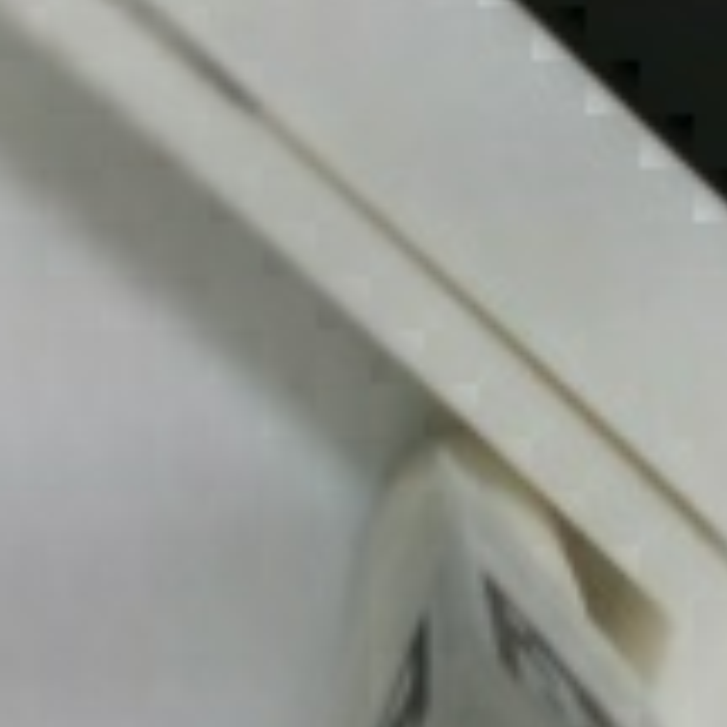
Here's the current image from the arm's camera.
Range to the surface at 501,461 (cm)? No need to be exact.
13 cm
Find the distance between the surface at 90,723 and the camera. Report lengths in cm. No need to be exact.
16 cm
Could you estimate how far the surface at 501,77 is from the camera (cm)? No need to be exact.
12 cm
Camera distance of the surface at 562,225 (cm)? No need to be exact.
13 cm
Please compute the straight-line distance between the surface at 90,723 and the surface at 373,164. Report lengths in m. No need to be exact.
0.07 m
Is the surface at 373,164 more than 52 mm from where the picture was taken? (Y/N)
Y
